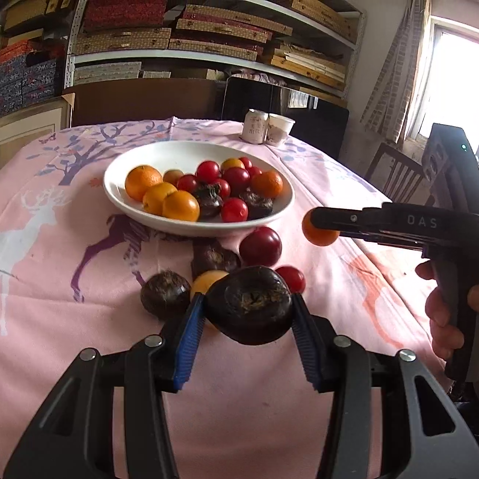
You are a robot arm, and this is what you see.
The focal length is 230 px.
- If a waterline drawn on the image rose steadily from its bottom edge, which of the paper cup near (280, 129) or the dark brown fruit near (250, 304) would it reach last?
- the paper cup
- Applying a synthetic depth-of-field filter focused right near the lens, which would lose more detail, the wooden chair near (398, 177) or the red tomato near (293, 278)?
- the wooden chair
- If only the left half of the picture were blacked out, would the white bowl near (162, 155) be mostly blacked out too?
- yes
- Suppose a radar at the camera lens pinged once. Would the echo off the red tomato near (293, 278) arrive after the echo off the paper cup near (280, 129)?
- no
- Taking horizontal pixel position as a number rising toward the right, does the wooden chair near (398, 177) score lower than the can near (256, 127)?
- no
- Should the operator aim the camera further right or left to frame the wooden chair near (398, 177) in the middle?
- right
